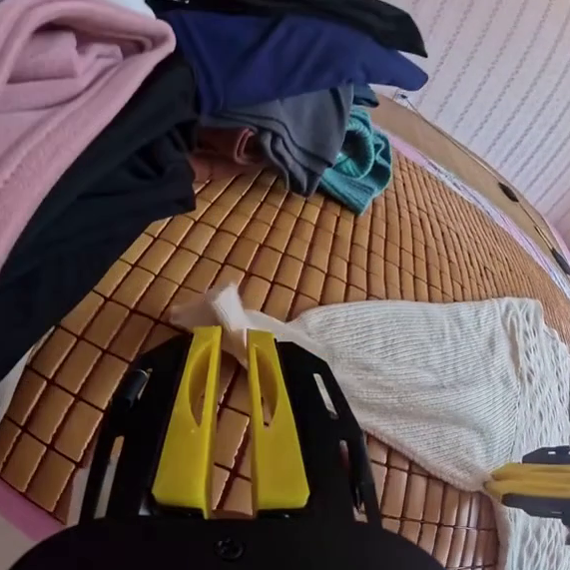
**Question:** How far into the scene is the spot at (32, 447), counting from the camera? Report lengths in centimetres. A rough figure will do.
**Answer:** 14 centimetres

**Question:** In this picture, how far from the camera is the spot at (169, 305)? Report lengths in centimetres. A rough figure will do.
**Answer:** 26 centimetres

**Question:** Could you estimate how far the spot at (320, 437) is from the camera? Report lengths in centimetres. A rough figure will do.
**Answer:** 7 centimetres

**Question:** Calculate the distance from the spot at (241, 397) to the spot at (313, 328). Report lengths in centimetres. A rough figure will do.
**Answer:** 11 centimetres

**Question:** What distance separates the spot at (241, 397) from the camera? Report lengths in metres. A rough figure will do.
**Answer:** 0.23 metres

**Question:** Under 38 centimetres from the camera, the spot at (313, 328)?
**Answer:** yes

